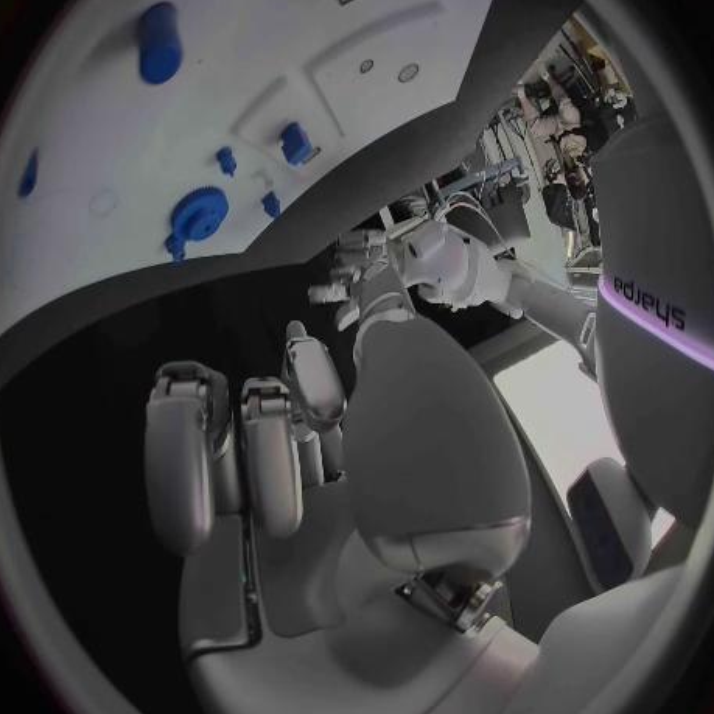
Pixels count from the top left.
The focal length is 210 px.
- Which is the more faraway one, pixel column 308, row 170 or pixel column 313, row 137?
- I think pixel column 308, row 170.
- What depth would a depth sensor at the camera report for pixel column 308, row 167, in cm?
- Looks like 20.5 cm.
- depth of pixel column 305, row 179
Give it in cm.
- About 23.8 cm from the camera.
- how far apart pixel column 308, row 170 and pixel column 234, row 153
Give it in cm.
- It comes to 10.4 cm.
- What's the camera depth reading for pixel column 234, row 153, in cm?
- About 12.8 cm.
